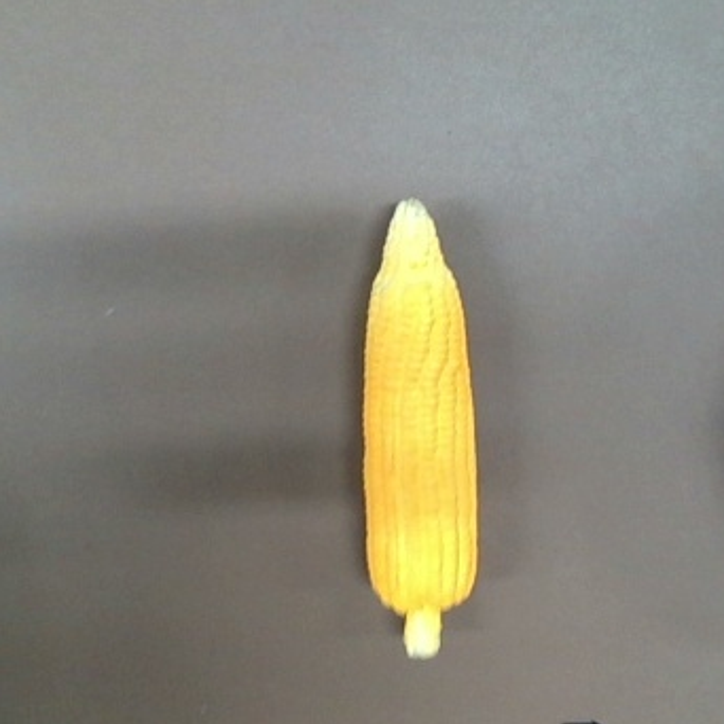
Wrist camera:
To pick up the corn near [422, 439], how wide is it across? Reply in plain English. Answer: About 48 mm, judging by the image.
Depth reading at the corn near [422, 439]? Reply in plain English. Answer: Close to 343 mm.
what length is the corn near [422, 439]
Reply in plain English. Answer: I'd say 207 mm.
